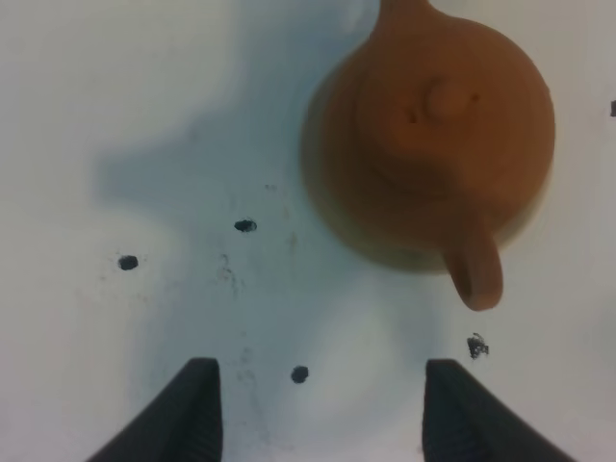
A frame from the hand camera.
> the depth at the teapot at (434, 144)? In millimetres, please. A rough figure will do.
196
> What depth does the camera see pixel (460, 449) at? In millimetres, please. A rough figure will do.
98
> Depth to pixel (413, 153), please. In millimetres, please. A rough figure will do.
198
